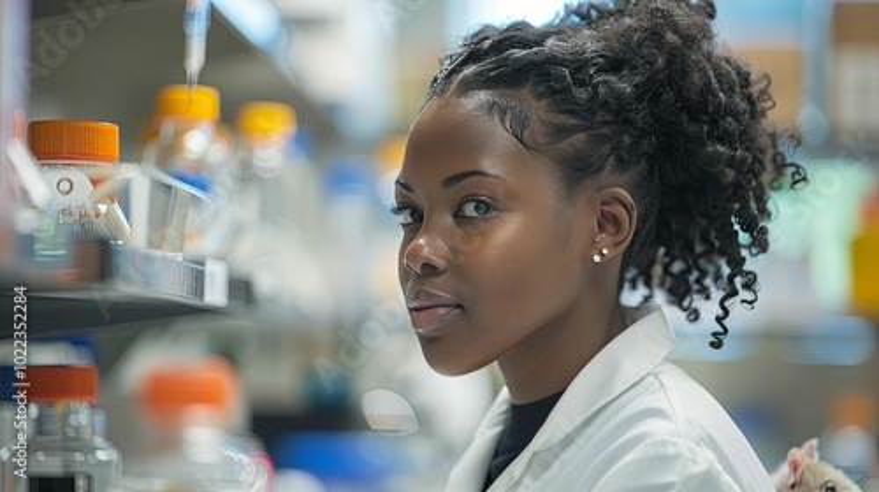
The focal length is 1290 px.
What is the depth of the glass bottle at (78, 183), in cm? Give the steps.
Edge pixels: (67, 119), (67, 264)
True size ≈ 12.6 cm
Size in the image = 264 - 119 = 145 px
Distance from the camera = focal length · true size / size in the image = 1290 · 12.6 / 145 = 112.1 cm
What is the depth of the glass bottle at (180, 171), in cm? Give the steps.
Edge pixels: (181, 84), (180, 257)
True size ≈ 23.1 cm
Size in the image = √((181 - 180)² + (257 - 84)²) = 173 px
Distance from the camera = focal length · true size / size in the image = 1290 · 23.1 / 173 = 172.2 cm
